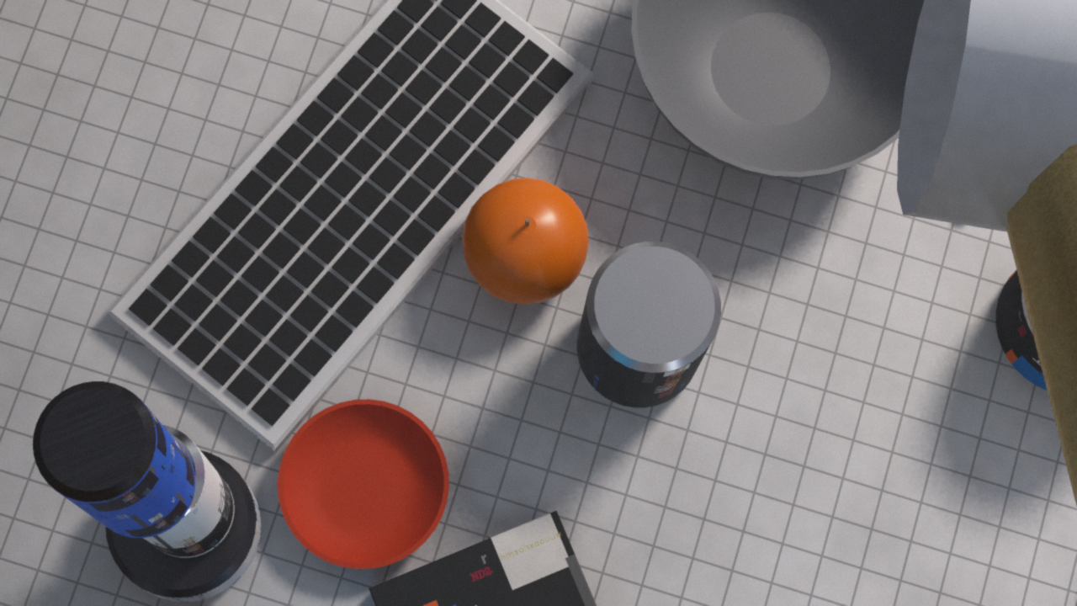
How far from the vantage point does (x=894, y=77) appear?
3.891 ft

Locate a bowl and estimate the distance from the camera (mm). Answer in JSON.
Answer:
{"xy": [778, 78], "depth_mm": 1211}

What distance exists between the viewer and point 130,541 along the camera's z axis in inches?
43.24

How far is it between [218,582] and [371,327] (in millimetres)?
173

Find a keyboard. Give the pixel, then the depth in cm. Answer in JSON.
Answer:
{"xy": [347, 205], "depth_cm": 117.2}

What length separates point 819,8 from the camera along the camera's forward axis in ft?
4.000

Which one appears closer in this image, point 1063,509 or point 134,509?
point 134,509

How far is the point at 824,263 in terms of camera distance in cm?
118.7

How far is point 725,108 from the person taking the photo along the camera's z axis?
1.204 meters

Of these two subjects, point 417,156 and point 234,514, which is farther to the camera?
point 417,156

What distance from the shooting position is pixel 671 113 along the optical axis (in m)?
1.167

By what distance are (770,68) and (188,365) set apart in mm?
400

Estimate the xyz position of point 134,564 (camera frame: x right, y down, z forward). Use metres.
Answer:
(-0.227, 0.147, 1.095)

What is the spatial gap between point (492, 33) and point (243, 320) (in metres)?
0.234

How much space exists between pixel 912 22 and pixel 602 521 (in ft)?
1.160

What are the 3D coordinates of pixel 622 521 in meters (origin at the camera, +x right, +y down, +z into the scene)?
(0.049, 0.128, 1.145)

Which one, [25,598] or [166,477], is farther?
[25,598]

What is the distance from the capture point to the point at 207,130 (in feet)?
3.920

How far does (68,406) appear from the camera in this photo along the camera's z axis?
845mm
